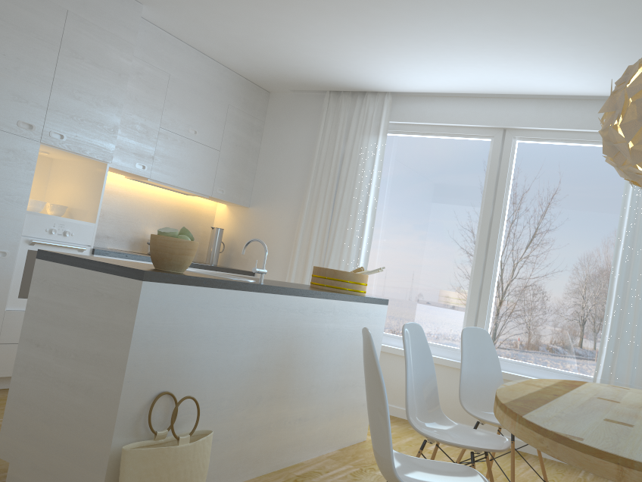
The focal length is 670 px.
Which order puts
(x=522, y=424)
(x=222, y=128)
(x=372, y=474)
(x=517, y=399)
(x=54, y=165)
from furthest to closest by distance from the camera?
(x=222, y=128)
(x=54, y=165)
(x=372, y=474)
(x=517, y=399)
(x=522, y=424)

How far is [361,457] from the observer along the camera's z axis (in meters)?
4.10

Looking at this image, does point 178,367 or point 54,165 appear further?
point 54,165

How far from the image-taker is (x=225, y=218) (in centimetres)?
659

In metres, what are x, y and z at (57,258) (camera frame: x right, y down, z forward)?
(-1.07, 0.07, 2.72)

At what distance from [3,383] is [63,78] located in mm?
1954

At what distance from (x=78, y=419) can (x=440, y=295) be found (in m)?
3.59

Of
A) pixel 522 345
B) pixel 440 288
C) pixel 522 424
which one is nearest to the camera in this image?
pixel 522 424

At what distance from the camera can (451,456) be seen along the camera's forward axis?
4.51 m

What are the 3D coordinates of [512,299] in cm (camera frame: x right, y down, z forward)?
(151, 46, 531)

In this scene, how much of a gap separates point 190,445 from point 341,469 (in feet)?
4.53

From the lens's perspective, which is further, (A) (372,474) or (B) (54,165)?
(B) (54,165)

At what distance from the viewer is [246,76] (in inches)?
240

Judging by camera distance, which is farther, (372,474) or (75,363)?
(372,474)

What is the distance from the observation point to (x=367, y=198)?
5853 millimetres

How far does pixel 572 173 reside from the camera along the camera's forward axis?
5206 mm

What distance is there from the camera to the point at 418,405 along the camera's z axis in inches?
119

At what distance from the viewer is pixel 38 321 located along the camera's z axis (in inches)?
107

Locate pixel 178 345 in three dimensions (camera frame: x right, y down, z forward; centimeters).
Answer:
(-58, 42, 271)

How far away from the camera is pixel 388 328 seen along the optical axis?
576 cm

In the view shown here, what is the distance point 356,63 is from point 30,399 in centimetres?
352

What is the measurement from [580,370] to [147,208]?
12.3 feet

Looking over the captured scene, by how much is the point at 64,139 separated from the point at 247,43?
5.42ft
